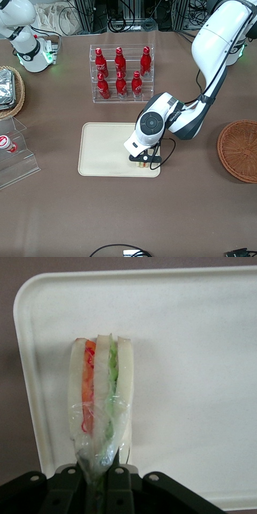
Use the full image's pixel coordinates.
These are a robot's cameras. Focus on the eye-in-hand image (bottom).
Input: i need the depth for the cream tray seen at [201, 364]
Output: 21.3 cm
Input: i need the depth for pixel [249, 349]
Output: 21.3 cm
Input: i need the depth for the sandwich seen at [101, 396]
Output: 13.3 cm
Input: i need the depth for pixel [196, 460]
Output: 24.6 cm
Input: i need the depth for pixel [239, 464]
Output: 25.3 cm
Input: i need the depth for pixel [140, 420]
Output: 22.4 cm
